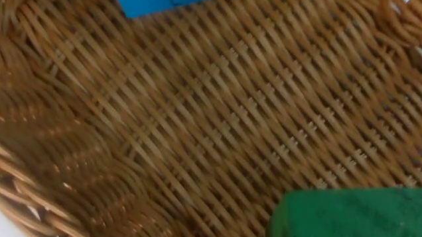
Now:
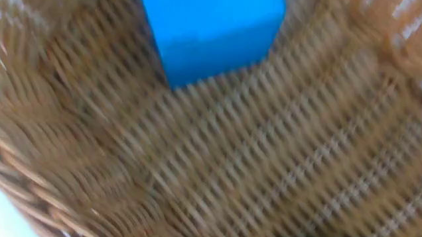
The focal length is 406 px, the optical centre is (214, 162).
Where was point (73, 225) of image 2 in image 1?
[40, 199]
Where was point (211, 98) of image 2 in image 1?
[197, 65]
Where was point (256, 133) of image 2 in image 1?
[246, 104]
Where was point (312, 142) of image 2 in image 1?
[306, 113]
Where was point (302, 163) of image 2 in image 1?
[295, 135]
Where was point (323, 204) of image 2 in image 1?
[317, 177]
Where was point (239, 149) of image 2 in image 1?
[227, 120]
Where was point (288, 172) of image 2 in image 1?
[281, 144]
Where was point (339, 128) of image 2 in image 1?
[334, 98]
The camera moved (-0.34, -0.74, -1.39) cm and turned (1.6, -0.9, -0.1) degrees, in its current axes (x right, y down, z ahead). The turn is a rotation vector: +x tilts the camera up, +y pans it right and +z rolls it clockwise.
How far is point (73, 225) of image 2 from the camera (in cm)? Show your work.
Match in image 1: (40, 199)
Lens distortion: small
With the camera's turn undone = (40, 199) rotated by (-1.6, 0.9, 0.1) degrees = (47, 210)
Disparity in x = 47 - 73 = -26 px
Pixels from centre = 47 - 214 = -167 px
Depth = (focal length * move right - pixels from centre * move ahead) / disparity = (406 * (-0.34) - (-167) * (-1.39)) / (-26) = (-138.04 - 232.13) / (-26) = -370.17 / (-26) = 14.2 cm
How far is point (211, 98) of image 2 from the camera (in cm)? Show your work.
Match in image 1: (197, 65)
Lens distortion: small
With the camera's turn undone = (197, 65) rotated by (-1.6, 0.9, 0.1) degrees = (204, 77)
Disparity in y = 77 - 98 = -21 px
Pixels from centre = 77 - 162 = -85 px
Depth = (focal length * move down - pixels from centre * move ahead) / disparity = (406 * (-0.74) - (-85) * (-1.39)) / (-21) = (-300.44 - 118.15) / (-21) = -418.59 / (-21) = 19.9 cm
